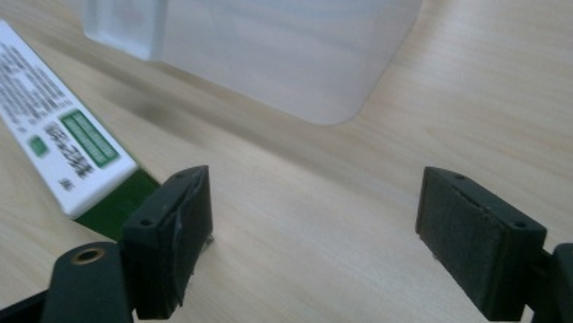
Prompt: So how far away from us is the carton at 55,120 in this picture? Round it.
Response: About 0.12 m.

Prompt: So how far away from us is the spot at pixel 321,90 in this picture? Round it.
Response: About 0.24 m.

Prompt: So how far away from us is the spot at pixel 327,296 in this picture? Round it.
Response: About 0.17 m.

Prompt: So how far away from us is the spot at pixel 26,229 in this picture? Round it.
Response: About 0.21 m.

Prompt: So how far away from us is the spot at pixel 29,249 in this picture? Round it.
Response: About 0.20 m.

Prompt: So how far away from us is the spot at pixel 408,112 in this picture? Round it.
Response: About 0.22 m.

